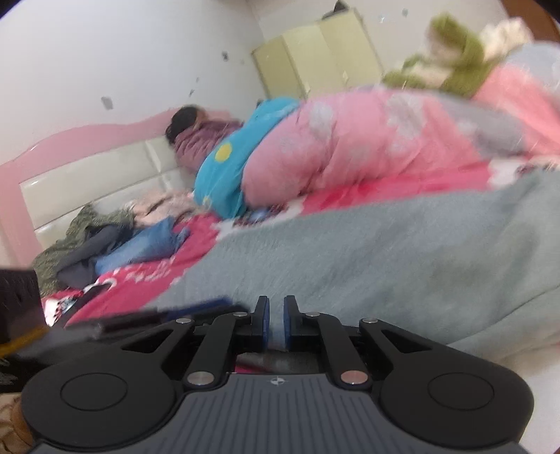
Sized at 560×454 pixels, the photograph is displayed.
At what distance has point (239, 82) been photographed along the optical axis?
6.364ft

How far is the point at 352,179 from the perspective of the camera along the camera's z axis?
543 mm

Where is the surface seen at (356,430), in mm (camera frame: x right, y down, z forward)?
(15, 39, 38)

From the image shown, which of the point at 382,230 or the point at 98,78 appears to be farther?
the point at 98,78

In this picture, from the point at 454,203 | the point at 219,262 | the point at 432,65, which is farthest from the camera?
the point at 432,65

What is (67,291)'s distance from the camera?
0.484 metres

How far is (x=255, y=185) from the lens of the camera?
1.972 feet

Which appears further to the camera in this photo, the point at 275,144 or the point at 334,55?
the point at 334,55

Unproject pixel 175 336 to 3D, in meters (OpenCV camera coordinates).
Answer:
(-0.033, 0.034, 0.073)

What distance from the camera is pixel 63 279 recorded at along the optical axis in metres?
0.496

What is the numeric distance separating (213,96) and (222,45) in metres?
0.628

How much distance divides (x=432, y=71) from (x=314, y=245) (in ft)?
1.549

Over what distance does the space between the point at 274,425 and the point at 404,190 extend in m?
0.467

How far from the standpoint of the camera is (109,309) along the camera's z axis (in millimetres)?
327

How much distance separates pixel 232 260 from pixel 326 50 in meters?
2.252

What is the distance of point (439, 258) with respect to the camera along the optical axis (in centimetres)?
16.4

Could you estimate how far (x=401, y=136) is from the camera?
468 millimetres

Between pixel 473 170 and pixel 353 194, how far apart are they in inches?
10.19

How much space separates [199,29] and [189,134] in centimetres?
126.0

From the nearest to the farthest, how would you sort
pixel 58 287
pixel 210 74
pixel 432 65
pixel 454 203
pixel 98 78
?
1. pixel 454 203
2. pixel 432 65
3. pixel 58 287
4. pixel 98 78
5. pixel 210 74

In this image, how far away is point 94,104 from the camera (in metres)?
0.914

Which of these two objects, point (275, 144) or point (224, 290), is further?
point (275, 144)

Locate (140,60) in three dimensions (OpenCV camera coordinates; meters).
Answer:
(-0.800, -0.981, 1.146)
